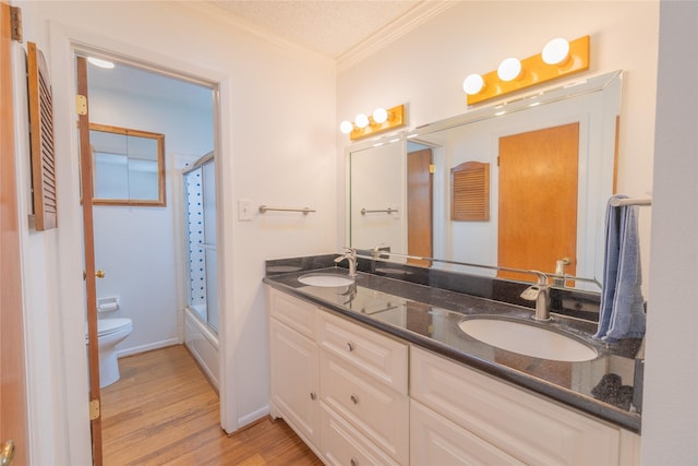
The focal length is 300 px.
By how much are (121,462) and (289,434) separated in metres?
0.83

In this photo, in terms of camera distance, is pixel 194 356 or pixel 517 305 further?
pixel 194 356

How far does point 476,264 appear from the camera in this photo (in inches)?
56.1

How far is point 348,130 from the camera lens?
1.98m

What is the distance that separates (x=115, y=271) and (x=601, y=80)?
3.33m

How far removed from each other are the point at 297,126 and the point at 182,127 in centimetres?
148

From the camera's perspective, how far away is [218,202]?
1689mm

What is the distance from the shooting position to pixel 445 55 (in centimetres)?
149

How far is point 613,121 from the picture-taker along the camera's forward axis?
102 centimetres

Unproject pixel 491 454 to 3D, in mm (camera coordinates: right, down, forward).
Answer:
(374, 582, 781)

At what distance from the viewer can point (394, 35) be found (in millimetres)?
1713

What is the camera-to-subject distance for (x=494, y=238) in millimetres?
1372

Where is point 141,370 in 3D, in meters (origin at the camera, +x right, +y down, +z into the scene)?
(-1.64, 1.09, 2.35)

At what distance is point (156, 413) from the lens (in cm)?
185

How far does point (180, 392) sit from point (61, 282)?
1.22m

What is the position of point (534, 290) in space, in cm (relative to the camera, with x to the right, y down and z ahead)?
(67, 21, 107)

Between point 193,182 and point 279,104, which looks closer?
point 279,104

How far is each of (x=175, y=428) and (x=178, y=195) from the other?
1.90 meters

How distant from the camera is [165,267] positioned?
2734mm

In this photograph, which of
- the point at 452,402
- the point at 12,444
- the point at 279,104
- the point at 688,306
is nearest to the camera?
the point at 688,306

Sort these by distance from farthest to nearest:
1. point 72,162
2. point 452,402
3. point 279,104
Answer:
point 279,104 → point 72,162 → point 452,402

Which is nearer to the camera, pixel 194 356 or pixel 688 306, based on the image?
pixel 688 306

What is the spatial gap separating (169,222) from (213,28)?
178 centimetres
